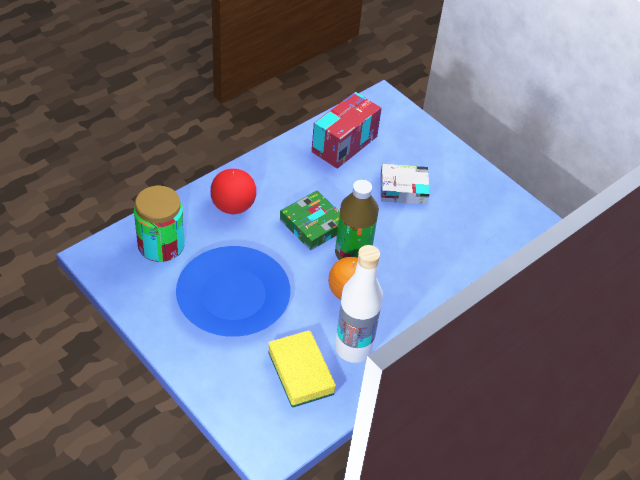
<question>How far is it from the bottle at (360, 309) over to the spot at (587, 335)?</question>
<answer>They're about 0.32 m apart.</answer>
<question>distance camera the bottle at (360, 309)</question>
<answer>It's 1.43 m away.</answer>
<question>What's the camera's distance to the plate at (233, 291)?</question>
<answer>It's 1.60 m away.</answer>
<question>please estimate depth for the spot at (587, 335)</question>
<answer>I'd estimate 1.35 m.</answer>
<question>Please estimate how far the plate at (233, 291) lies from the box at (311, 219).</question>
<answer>It comes to 0.19 m.</answer>
